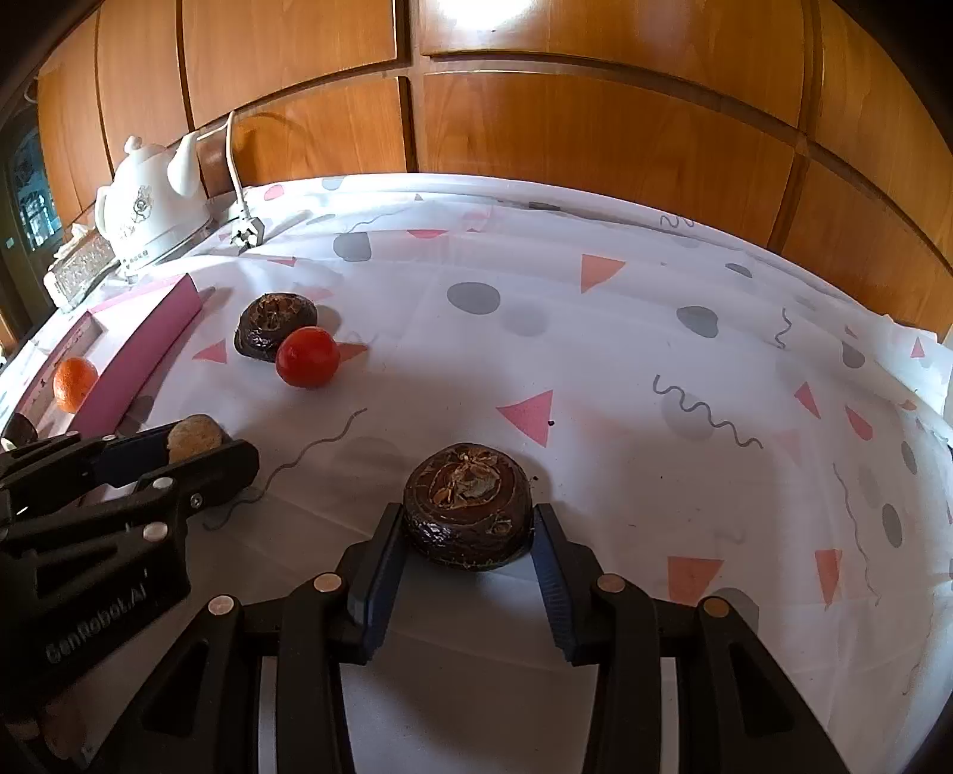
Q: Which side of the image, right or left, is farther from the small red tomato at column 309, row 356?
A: Right
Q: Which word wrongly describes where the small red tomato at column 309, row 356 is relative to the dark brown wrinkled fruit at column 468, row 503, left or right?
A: Right
